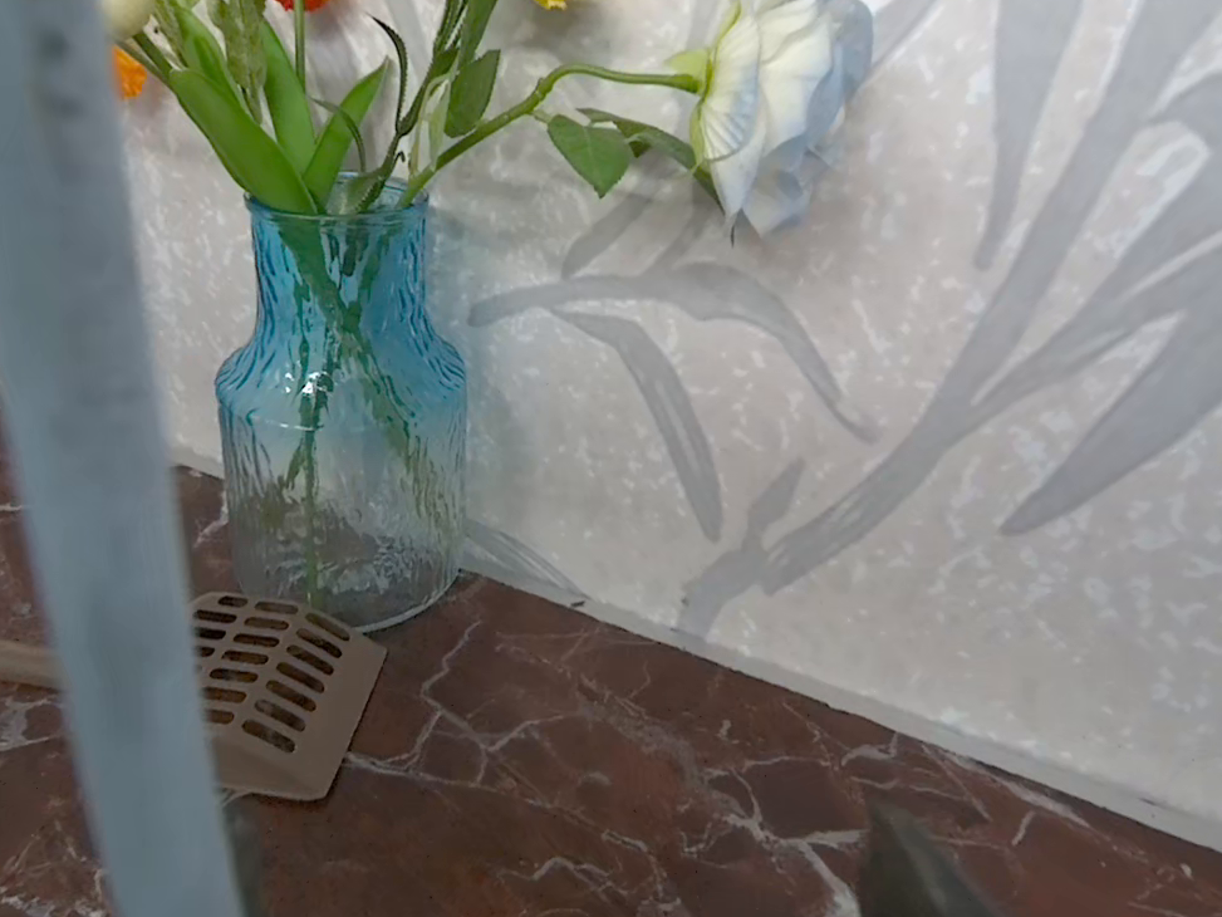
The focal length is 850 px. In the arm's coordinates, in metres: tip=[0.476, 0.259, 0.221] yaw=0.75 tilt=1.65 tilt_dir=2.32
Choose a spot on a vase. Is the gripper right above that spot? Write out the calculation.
Vase: pixel (346, 378)
Spot straight below the gripper: below the image
Error right in the image: about -0.098 m
Error up in the image: about 0.298 m
Image right, in the arm's axes = (cos(yaw), sin(yaw)) = (cos(0.75), sin(0.75)) = (0.732, 0.682)
Image up, in the arm's axes = (-sin(yaw), cos(yaw)) = (-0.682, 0.732)
Move = error right * image right + error up * image up = -0.098 * (0.732, 0.682) + 0.298 * (-0.682, 0.732) = (-0.275, 0.151) m
New position = tip + move = (0.476, 0.259) + (-0.275, 0.151) = (0.201, 0.410) m
Length of the move = sqrt((-0.275)^2 + 0.151^2) = 0.314 m
Lined up (within 0.02 m)? 0.314 >= 0.02, so no
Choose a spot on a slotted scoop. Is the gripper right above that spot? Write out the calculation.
Slotted scoop: pixel (286, 666)
Spot straight below the gripper: below the image
Error right in the image: about -0.113 m
Error up in the image: about 0.232 m
Image right, in the arm's axes = (cos(yaw), sin(yaw)) = (cos(0.75), sin(0.75)) = (0.732, 0.682)
Image up, in the arm's axes = (-sin(yaw), cos(yaw)) = (-0.682, 0.732)
Move = error right * image right + error up * image up = -0.113 * (0.732, 0.682) + 0.232 * (-0.682, 0.732) = (-0.241, 0.093) m
New position = tip + move = (0.476, 0.259) + (-0.241, 0.093) = (0.235, 0.352) m
Length of the move = sqrt((-0.241)^2 + 0.093^2) = 0.258 m
Lined up (within 0.02 m)? 0.258 >= 0.02, so no
